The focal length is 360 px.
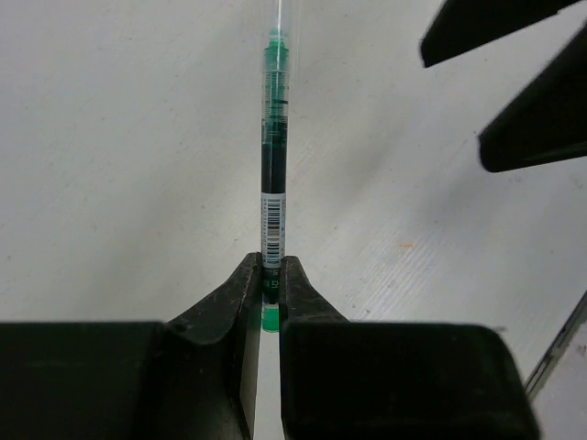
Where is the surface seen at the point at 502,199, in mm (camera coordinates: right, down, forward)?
(187, -21, 310)

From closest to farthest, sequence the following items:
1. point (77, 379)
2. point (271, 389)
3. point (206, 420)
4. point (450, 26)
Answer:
point (77, 379), point (206, 420), point (450, 26), point (271, 389)

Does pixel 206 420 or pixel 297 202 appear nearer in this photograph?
pixel 206 420

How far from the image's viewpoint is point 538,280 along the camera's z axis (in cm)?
30.0

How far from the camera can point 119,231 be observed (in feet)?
0.954

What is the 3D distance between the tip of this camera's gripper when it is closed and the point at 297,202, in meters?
0.157

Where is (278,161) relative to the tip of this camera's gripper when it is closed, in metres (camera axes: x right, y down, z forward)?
(0.002, -0.040, -0.014)

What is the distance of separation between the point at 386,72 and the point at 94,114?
259 mm

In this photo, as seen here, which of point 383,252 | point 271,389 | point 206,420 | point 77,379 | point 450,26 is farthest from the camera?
point 383,252

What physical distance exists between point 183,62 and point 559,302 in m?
0.381

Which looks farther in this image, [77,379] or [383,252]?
[383,252]

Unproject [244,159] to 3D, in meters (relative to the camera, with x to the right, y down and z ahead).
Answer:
(-0.036, -0.054, 0.305)

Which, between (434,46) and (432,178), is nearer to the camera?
(434,46)

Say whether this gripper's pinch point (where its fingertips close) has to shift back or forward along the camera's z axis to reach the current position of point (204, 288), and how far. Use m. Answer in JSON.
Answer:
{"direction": "forward", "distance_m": 0.138}

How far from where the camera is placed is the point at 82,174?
0.972ft

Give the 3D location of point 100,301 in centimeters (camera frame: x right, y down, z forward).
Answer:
(-14.7, 6.1, 28.2)

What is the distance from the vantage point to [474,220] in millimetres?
306

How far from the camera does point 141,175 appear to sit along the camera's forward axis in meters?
0.299

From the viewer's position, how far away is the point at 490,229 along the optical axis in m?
0.305

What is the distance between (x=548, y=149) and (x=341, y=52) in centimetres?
25.8

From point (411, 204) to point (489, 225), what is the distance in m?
0.070

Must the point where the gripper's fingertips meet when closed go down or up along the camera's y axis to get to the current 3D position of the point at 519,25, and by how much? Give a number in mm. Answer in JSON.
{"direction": "up", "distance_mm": 108}

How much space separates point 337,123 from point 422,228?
0.116 metres

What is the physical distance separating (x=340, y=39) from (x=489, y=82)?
142 millimetres

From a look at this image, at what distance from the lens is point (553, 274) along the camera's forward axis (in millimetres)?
301

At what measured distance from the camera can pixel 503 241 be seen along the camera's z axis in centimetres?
30.4

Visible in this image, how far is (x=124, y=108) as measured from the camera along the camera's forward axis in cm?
30.7
